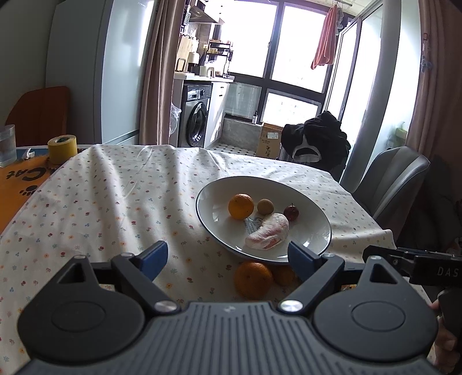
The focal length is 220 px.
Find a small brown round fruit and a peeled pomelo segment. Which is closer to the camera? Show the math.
Small brown round fruit: pixel (266, 206), depth ≈ 34.3 cm
Peeled pomelo segment: pixel (268, 235), depth ≈ 28.2 cm
Depths: 28.2 < 34.3
Closer to the camera: peeled pomelo segment
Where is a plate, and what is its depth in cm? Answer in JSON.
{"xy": [208, 202], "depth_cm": 31.9}
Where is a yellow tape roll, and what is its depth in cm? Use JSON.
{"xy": [62, 148], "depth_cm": 37.7}
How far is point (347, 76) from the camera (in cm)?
155.8
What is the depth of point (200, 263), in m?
0.246
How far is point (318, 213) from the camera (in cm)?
33.1
